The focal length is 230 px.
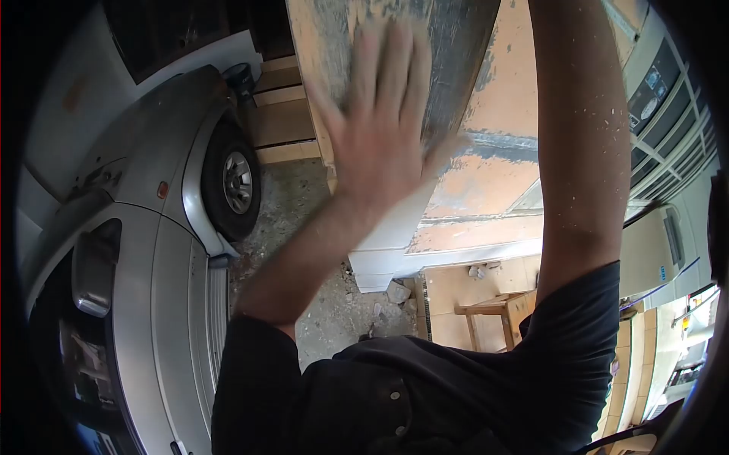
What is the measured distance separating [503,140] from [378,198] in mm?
297

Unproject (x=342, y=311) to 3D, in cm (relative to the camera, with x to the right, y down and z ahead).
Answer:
(-19.5, 54.0, 143.3)

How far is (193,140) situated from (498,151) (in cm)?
122.7

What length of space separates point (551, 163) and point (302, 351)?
5.261 feet

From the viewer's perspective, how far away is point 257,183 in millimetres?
1658

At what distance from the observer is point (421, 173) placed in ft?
0.717

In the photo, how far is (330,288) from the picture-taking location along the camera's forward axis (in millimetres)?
1463

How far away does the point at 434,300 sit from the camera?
122.6 cm

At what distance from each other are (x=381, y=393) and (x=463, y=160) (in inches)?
15.72

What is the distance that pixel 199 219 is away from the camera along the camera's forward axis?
93.2cm

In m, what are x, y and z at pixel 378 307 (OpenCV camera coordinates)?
(0.043, 0.517, 1.448)

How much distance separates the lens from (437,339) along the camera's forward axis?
3.646 ft

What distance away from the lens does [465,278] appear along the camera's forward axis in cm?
126.6

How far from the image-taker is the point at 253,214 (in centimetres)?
158.7

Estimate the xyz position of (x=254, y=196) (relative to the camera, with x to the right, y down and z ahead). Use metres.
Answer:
(-0.892, -0.239, 1.592)

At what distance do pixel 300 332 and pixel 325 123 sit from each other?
1.483 m

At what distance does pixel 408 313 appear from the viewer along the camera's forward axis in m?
1.433
